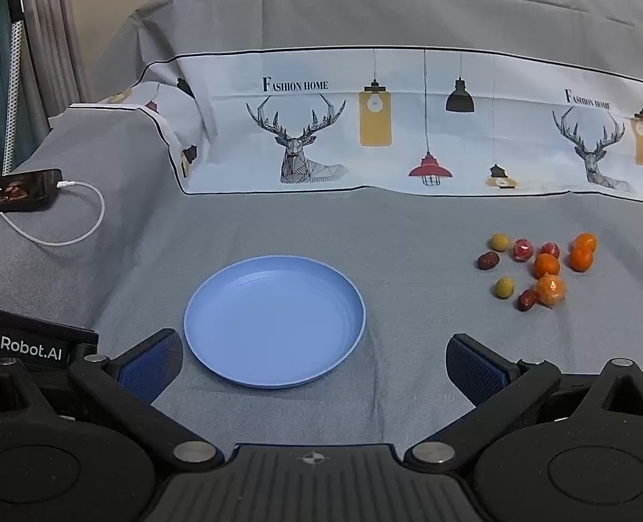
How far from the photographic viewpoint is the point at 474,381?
111 mm

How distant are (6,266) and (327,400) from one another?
356mm

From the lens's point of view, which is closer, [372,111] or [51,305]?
[51,305]

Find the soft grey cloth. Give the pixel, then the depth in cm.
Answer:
(400, 223), 61.1 cm

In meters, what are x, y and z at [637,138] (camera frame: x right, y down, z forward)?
(0.693, -0.256, 0.659)

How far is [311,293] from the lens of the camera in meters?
0.487

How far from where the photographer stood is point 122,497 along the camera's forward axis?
45 millimetres

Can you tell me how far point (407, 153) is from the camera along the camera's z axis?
2.408 feet

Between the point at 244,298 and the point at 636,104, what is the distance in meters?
0.882

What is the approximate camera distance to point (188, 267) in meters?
0.544

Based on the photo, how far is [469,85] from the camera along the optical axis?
0.693 meters

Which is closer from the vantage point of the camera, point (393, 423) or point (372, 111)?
point (393, 423)

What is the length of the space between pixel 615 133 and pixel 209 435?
0.906 metres

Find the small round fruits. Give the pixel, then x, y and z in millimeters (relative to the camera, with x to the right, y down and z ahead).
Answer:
(539,269), at (295, 15, 496)

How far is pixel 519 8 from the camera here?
2.024ft

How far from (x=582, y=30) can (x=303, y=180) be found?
66.5cm

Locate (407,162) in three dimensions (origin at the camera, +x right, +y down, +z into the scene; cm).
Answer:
(16.1, -18.2, 72.7)

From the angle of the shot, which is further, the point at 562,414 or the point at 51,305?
the point at 51,305

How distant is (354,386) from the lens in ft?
1.278

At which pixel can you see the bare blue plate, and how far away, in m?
(352,310), 0.455 m
